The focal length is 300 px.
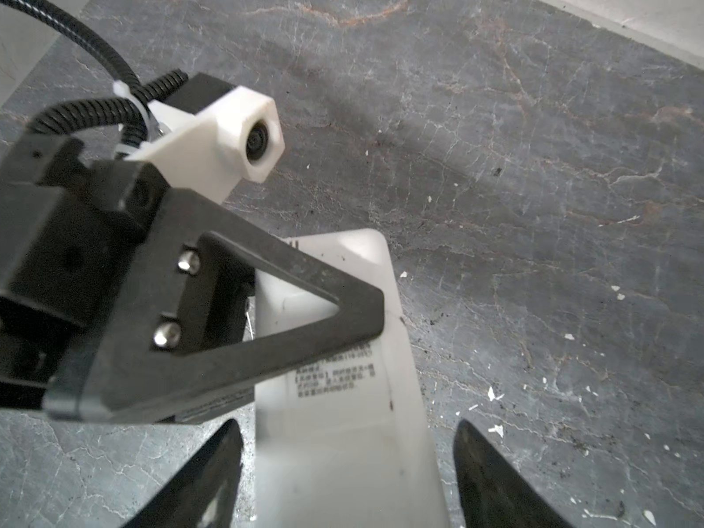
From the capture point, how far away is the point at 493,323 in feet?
0.803

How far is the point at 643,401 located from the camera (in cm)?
22.5

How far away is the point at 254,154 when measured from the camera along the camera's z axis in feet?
0.490

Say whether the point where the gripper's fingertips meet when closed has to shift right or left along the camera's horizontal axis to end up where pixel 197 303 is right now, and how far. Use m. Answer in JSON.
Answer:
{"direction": "left", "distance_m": 0.046}

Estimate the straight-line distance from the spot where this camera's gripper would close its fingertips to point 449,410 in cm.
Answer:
17.2

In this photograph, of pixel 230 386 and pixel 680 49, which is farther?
pixel 680 49

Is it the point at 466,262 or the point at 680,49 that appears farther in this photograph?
the point at 680,49

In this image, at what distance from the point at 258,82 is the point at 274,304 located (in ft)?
0.955

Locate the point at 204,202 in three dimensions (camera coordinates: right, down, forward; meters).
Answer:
(-0.049, -0.019, 0.098)

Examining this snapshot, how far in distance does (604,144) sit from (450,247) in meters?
0.163

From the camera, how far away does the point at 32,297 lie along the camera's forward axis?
66 mm

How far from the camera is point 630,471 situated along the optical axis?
0.218 meters

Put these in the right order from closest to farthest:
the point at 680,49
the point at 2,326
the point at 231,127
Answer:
the point at 2,326
the point at 231,127
the point at 680,49

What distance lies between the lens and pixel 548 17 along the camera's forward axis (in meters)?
0.293

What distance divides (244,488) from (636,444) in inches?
11.29

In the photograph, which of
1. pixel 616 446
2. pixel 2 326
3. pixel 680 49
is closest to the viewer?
pixel 2 326

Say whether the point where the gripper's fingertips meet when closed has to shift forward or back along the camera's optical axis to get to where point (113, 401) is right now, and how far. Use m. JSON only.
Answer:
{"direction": "back", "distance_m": 0.023}

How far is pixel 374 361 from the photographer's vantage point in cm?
9.6

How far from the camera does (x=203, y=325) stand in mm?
94

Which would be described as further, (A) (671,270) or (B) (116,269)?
(A) (671,270)

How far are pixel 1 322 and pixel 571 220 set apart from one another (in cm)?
33.2

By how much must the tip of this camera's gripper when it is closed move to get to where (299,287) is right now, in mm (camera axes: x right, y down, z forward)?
(-16, -43, 7)

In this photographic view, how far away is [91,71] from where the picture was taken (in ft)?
1.096

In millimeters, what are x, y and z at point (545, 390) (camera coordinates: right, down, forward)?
(152, 93, 232)

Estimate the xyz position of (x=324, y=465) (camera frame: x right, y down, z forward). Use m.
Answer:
(-0.008, 0.053, 0.083)

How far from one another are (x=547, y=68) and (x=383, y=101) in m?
0.157

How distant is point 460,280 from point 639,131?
20.3 centimetres
